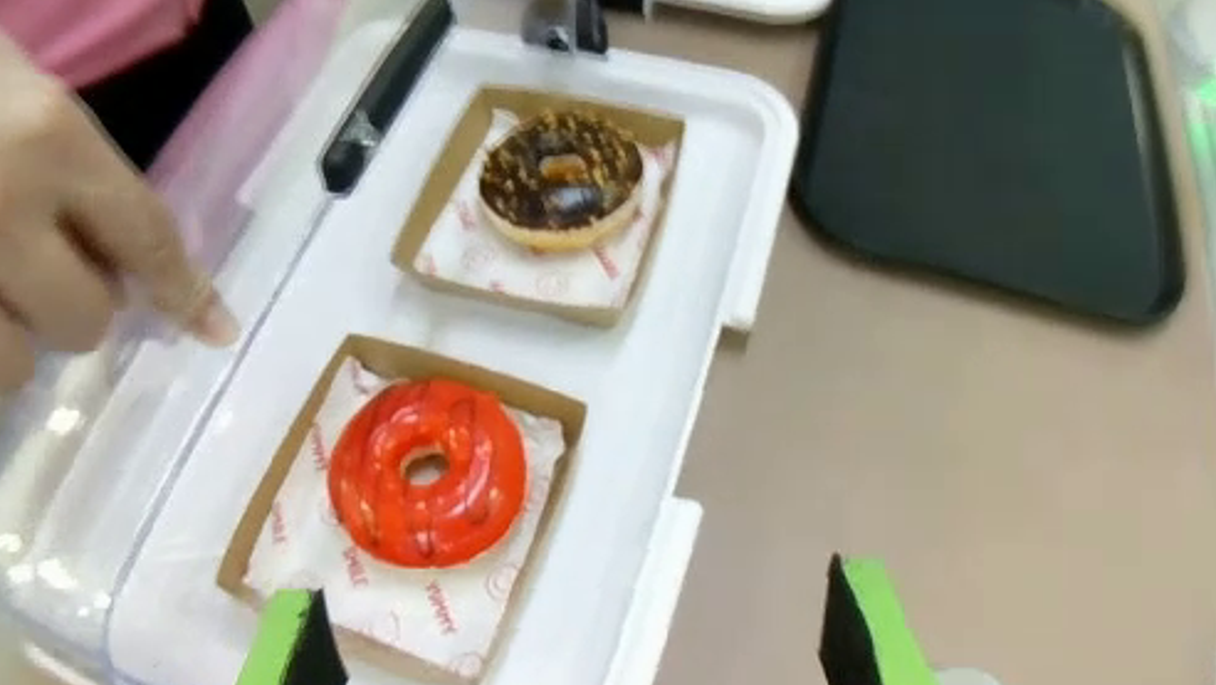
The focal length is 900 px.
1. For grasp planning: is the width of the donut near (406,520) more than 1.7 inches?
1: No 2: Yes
2
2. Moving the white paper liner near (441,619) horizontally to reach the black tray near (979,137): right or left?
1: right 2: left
1
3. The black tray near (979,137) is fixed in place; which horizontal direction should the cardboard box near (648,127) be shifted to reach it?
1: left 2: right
2
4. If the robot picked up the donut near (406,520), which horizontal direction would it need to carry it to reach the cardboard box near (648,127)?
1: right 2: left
1
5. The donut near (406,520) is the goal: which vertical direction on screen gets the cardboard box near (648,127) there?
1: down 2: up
1
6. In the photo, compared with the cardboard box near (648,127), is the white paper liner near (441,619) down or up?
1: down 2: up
1
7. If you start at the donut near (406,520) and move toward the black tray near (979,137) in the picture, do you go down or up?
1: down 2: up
2
